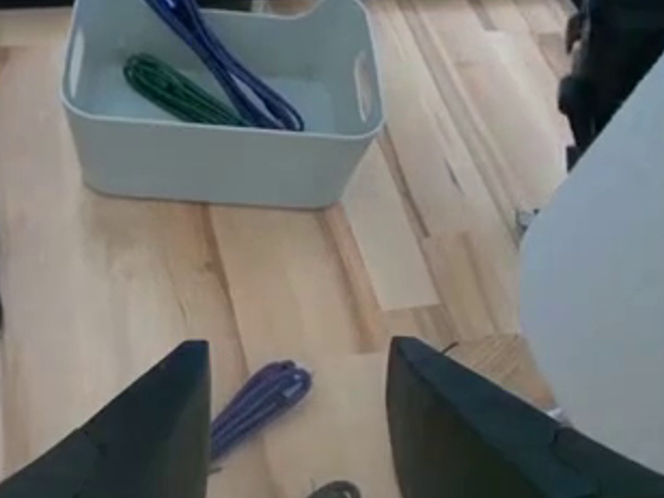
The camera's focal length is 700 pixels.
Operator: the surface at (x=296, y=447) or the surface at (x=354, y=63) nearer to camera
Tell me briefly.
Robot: Looks like the surface at (x=296, y=447).
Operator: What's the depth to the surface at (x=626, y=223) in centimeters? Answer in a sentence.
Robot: Its depth is about 21.6 centimetres.
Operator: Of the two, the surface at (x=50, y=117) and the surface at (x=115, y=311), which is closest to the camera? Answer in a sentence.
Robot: It's the surface at (x=115, y=311).
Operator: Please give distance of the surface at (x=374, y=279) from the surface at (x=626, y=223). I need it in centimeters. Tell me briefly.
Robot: Roughly 26.0 centimetres in a straight line.
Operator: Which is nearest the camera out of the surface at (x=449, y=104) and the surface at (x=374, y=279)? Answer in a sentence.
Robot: It's the surface at (x=374, y=279).
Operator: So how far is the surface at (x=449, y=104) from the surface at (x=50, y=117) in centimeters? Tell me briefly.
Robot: Close to 31.2 centimetres.
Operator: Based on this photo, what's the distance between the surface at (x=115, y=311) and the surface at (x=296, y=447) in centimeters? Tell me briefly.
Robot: Around 13.4 centimetres.
